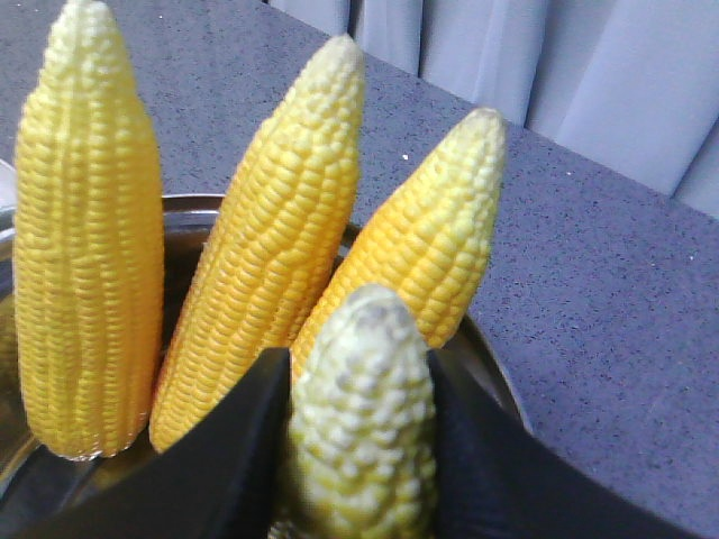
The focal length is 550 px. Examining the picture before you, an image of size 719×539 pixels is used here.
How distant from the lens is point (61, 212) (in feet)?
0.563

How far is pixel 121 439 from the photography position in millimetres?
236

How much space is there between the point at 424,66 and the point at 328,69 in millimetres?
401

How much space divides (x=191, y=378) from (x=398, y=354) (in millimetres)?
138

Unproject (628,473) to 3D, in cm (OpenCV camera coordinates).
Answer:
(14.7, 12.1, 30.6)

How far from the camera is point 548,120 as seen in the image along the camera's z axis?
48.4 cm

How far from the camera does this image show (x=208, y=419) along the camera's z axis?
85 millimetres

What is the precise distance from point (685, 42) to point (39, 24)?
0.617 metres

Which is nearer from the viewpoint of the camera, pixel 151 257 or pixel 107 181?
pixel 107 181

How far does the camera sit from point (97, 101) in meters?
0.161

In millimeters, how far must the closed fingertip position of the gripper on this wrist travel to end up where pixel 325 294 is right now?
67

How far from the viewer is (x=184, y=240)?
0.768ft

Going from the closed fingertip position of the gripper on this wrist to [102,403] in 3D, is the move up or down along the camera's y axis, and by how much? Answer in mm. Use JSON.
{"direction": "down", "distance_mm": 29}

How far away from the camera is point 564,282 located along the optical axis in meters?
0.389

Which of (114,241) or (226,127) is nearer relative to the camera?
(114,241)

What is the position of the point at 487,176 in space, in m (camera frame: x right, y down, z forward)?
(0.037, -0.022, 0.162)

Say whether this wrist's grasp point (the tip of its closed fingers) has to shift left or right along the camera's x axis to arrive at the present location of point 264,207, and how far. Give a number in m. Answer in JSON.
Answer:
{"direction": "left", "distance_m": 0.031}

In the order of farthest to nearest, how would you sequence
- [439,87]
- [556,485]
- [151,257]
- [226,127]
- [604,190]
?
[439,87] → [226,127] → [604,190] → [151,257] → [556,485]

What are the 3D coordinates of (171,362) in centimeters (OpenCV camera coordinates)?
(-7.3, 4.2, 21.6)

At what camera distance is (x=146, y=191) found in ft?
0.594

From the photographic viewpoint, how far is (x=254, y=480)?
0.229 ft

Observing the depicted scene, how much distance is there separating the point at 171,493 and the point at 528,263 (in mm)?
364

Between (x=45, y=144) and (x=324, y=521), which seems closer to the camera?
(x=324, y=521)

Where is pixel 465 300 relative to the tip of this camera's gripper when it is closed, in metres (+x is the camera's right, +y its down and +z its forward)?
(0.033, -0.015, 0.053)

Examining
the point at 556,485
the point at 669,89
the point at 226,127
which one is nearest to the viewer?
the point at 556,485

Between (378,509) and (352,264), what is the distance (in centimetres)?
9.1
